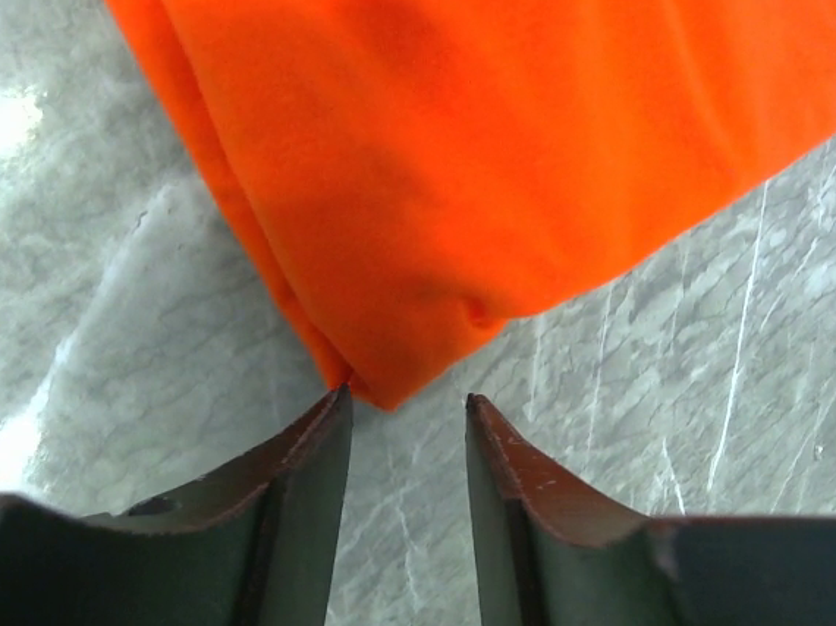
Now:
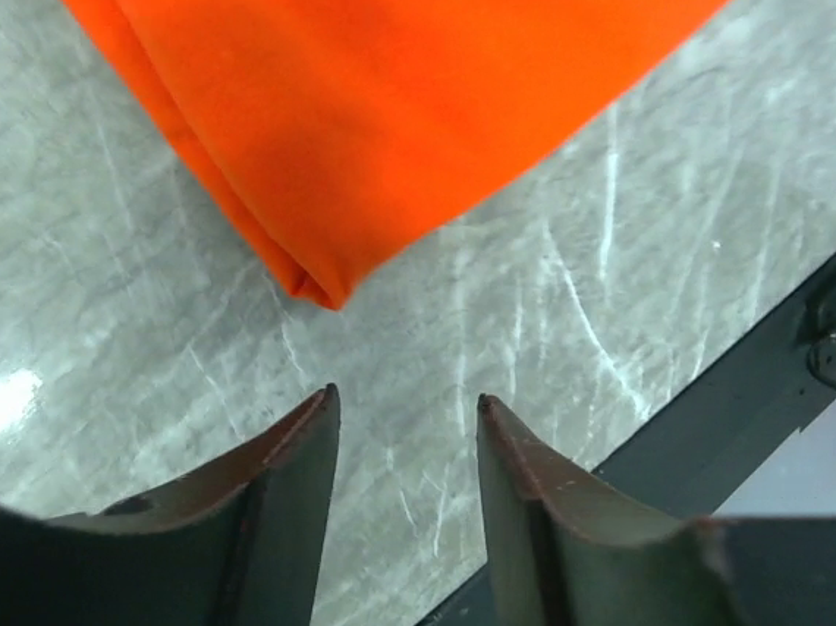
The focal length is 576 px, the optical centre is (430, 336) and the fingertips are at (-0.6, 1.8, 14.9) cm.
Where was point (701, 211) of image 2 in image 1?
[810, 419]
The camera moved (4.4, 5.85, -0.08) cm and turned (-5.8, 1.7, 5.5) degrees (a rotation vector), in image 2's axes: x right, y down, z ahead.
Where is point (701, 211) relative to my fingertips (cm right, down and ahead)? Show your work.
Match in image 1: (810, 419)
Lens distortion: small
With the camera's turn undone = (810, 419) rotated by (5.8, -1.7, -5.5) degrees = (787, 324)
Disparity in y = 324 − 211 = 113 px
Pixels from centre = 324 − 336 = -12 px
Depth = (focal length × move down − pixels from centre × move ahead) / disparity = (576 × 5.85 − (-12) × (-0.08)) / 113 = (3369.6 − 0.96) / 113 = 3368.64 / 113 = 29.8 cm
Right of the camera ≈ 14.2 cm
Down from the camera ≈ -6.5 cm
Offset = (right, down, depth) − fingertips = (14.2, -6.5, 29.8) − (-0.6, 1.8, 14.9) = (14.8, -8.3, 14.9) cm
If I closed now, would that point be between the fingertips? no
